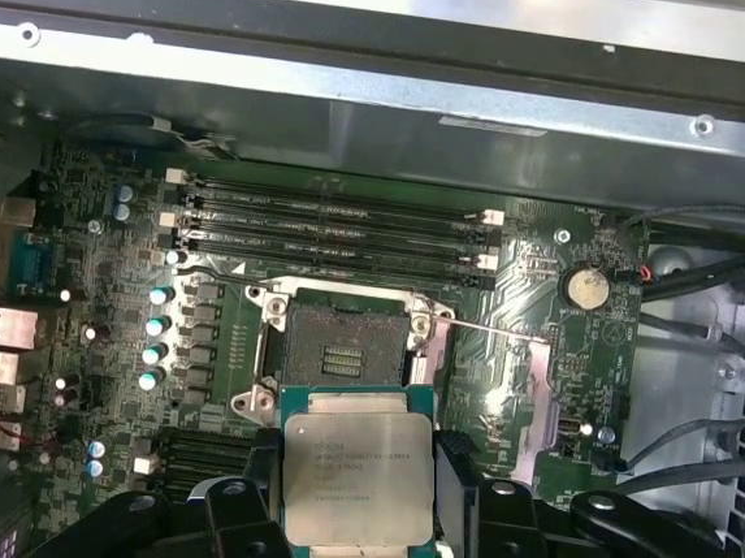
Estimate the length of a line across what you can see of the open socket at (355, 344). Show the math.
Physical span ≈ 6.9 cm
Endpoints: (283, 342), (426, 346)
Span in pixels = √((426 − 283)² + (346 − 342)²) = 143 px
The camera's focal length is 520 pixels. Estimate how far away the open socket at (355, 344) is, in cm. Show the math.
Depth = focal length × physical span / span in pixels = 520 × 6.9 / 143 = 25.1 cm
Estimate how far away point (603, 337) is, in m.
0.26
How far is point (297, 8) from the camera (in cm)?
10.3
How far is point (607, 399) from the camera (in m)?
0.26
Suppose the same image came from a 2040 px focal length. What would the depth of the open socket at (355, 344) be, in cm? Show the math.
Depth = focal length × physical span / span in pixels = 2040 × 6.9 / 143 = 98.4 cm
